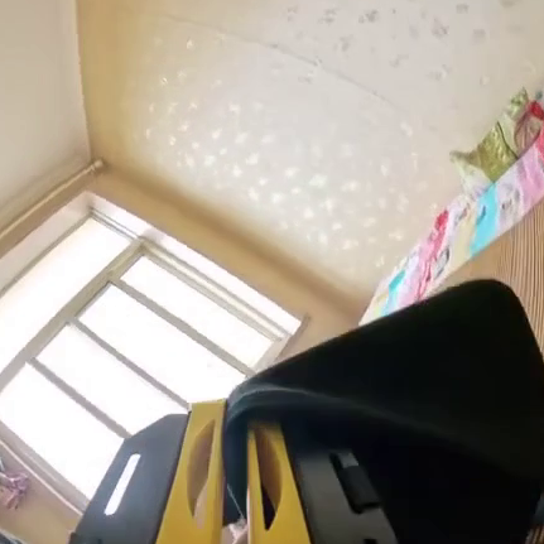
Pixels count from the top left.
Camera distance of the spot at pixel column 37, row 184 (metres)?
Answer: About 2.65m
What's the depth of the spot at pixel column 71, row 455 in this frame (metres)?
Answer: About 1.89m
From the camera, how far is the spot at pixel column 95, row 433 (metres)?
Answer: About 2.02m
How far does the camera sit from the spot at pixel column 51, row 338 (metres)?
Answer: About 2.35m
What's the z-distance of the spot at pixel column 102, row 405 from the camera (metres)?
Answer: About 2.15m
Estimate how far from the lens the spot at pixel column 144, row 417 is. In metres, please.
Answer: About 2.15m
